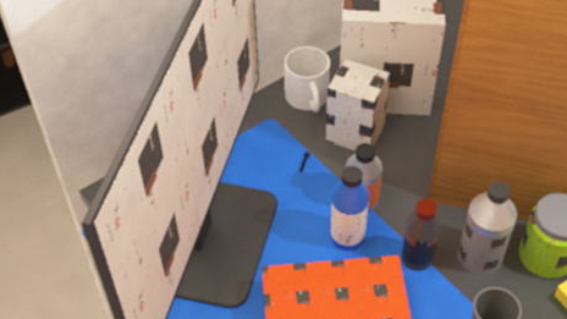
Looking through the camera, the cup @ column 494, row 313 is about 1.19 m away.
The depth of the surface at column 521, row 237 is 1.32 m.
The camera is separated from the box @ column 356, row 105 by 1.36 m.
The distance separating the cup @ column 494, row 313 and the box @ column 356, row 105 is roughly 0.39 m.
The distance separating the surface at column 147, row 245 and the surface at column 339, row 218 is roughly 0.35 m.
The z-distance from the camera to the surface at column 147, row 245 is 1.01 m.
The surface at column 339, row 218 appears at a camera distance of 1.25 m.
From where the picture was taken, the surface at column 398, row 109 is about 1.48 m away.
